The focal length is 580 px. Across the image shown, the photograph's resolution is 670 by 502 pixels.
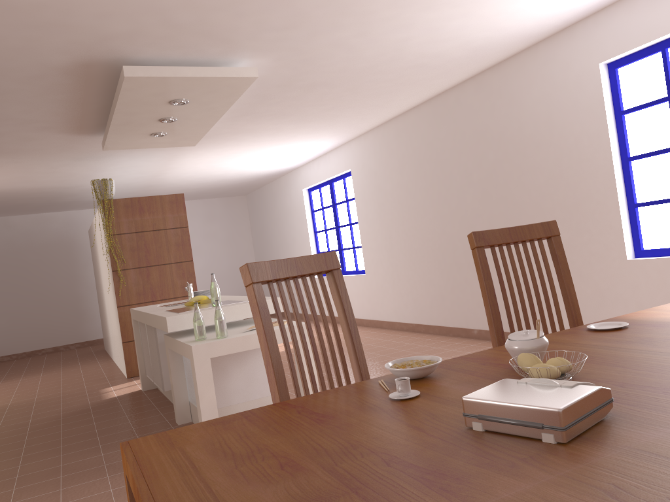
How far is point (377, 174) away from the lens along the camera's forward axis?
23.5 ft

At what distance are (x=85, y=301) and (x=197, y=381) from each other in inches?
324

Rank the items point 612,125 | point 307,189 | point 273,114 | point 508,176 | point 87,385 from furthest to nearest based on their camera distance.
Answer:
point 307,189, point 87,385, point 273,114, point 508,176, point 612,125

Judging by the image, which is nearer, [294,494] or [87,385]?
[294,494]

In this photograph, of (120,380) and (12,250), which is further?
(12,250)

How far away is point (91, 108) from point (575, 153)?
12.7ft

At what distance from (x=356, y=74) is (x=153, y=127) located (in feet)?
5.93

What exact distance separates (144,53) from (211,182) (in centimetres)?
592

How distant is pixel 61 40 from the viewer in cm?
336

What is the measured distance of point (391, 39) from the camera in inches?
162

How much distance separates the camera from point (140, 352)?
557 centimetres

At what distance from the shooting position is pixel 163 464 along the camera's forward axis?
0.99 metres

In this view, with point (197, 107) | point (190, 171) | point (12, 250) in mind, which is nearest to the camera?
point (197, 107)

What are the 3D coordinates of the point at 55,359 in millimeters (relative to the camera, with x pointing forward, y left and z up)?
(9184, 4417, -1724)

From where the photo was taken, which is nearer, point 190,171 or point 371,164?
point 371,164

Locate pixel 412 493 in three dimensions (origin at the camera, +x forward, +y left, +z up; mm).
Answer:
(735, -98, -308)

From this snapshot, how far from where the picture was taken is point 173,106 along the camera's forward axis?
4496 mm

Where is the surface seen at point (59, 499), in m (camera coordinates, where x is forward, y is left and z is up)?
(2.97, 1.41, -1.27)

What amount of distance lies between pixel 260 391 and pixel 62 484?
4.23 feet

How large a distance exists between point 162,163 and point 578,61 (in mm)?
5042

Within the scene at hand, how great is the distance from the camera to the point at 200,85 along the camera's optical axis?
4084 mm

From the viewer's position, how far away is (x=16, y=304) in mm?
10138

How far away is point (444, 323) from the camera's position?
20.7ft
